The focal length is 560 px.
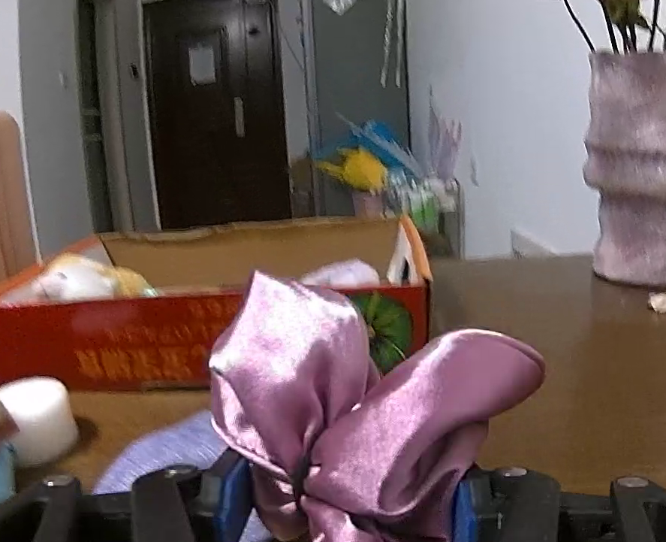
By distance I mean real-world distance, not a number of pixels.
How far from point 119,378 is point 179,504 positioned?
305mm

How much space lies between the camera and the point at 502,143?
159.6 centimetres

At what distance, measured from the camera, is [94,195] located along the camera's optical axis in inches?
141.72

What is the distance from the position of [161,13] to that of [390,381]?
5095mm

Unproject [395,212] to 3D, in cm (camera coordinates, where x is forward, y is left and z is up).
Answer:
(225.0, -25.1, 23.8)

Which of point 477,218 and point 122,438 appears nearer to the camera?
point 122,438

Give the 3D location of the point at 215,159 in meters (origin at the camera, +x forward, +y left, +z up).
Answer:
(4.795, 1.036, 0.985)

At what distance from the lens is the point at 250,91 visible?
4.664m

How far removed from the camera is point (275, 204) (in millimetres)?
4947

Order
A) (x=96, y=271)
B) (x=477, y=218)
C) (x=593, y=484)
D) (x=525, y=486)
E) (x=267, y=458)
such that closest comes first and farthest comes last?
(x=525, y=486), (x=267, y=458), (x=593, y=484), (x=96, y=271), (x=477, y=218)

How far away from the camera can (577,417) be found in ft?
0.978

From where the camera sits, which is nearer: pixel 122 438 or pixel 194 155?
pixel 122 438

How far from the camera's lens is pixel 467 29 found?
1.815 m

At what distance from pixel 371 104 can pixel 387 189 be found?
0.881 meters

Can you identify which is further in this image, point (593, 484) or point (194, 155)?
point (194, 155)

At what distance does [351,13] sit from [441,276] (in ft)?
8.812

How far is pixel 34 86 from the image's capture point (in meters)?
2.570

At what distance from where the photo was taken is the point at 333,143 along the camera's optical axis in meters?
3.018

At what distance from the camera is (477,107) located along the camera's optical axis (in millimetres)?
1813

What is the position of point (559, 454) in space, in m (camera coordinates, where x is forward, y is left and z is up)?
(0.265, -0.119, -0.095)

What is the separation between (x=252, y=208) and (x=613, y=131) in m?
4.567

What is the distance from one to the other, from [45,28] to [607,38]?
9.541 feet

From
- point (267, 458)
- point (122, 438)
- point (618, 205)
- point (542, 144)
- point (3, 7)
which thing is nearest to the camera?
point (267, 458)
